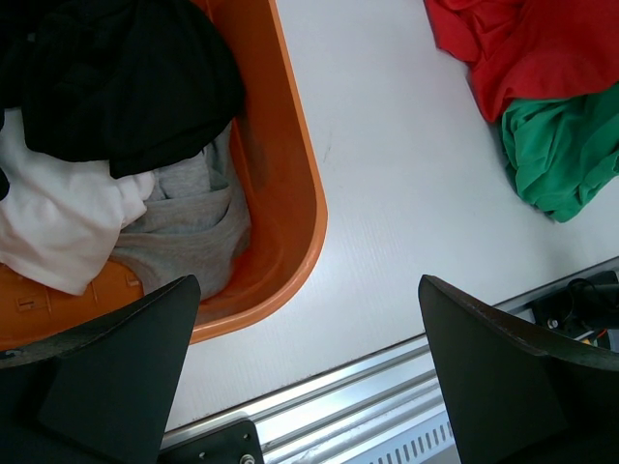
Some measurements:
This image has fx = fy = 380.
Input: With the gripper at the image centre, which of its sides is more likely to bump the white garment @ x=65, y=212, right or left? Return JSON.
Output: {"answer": "left"}
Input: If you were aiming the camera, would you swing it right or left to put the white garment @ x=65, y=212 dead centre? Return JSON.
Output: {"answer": "left"}
